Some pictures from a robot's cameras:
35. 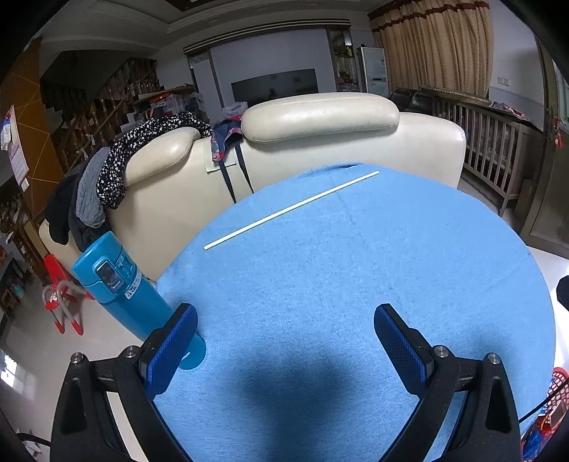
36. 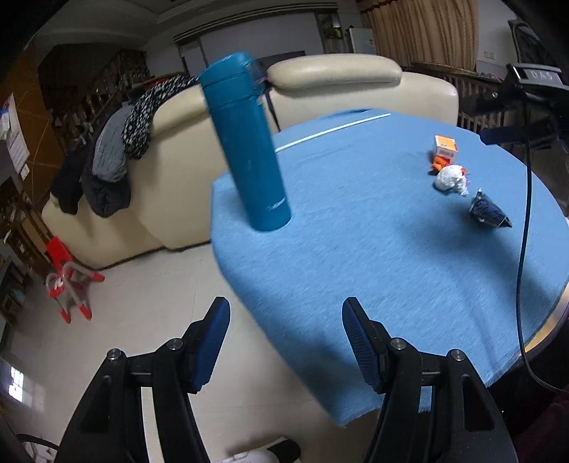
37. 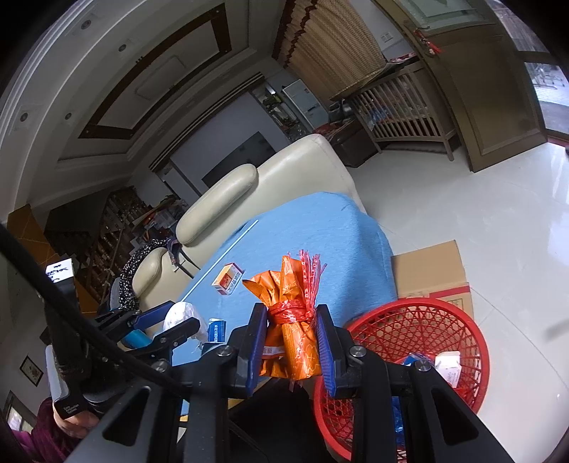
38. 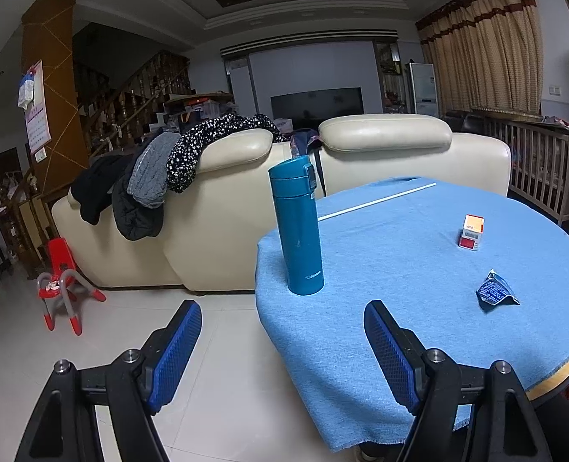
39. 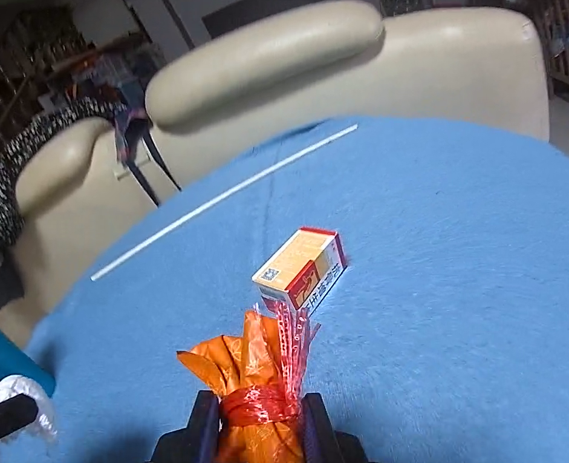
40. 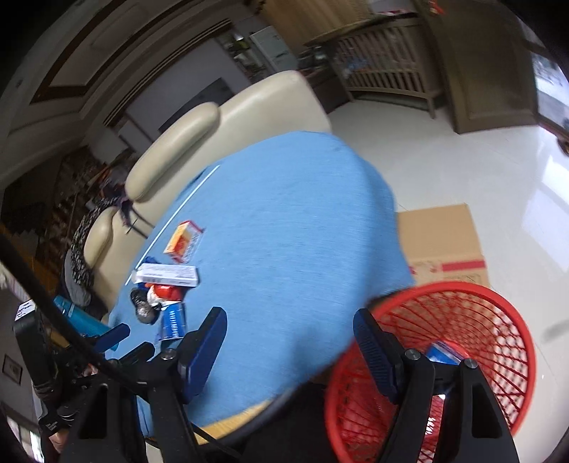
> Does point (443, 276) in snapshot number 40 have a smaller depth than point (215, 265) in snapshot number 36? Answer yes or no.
yes
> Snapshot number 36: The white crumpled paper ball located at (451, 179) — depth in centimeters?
26.3 centimetres
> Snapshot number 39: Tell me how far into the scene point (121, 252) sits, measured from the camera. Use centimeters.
64.2 centimetres
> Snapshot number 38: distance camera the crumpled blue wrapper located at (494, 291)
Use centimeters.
30.5 centimetres
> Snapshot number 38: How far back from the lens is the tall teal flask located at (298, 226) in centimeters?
38.3 centimetres
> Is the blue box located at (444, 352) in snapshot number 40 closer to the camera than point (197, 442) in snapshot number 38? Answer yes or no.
yes
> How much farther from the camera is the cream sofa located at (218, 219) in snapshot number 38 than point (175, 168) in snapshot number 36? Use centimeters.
25.2 centimetres
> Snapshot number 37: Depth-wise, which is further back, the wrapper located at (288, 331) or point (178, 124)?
point (178, 124)
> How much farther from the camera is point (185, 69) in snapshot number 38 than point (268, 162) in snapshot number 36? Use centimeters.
378.1 centimetres
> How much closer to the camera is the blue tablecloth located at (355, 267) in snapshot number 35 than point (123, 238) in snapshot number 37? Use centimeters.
284.1 centimetres
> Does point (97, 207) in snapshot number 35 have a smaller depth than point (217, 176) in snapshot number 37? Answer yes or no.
yes
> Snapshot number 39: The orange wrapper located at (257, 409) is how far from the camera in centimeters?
11.3 centimetres
